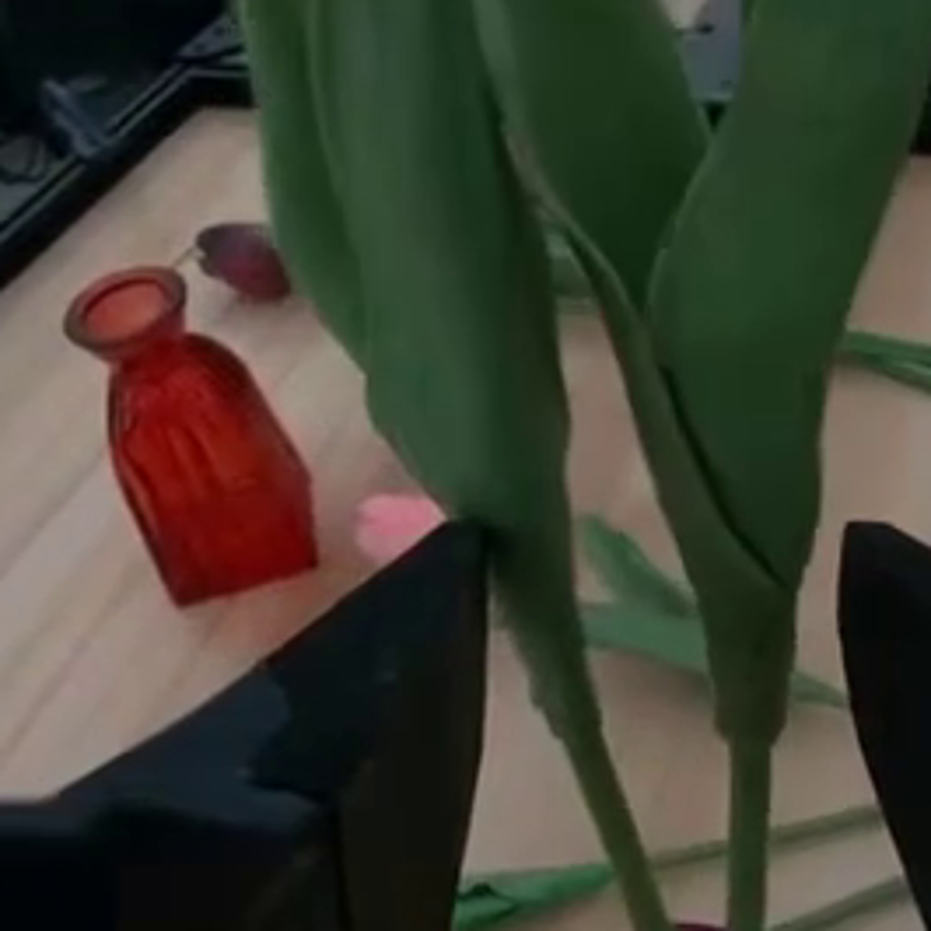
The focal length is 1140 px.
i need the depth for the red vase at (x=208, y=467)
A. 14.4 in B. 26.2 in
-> A.
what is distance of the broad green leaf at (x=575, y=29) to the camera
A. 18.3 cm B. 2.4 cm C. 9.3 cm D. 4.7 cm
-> C.
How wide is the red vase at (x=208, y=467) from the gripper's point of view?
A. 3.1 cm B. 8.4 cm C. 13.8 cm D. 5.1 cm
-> D.
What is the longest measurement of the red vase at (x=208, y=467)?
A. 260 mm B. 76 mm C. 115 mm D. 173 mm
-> C.
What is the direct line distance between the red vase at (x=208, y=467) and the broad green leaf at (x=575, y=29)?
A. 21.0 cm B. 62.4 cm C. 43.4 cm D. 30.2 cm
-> D.
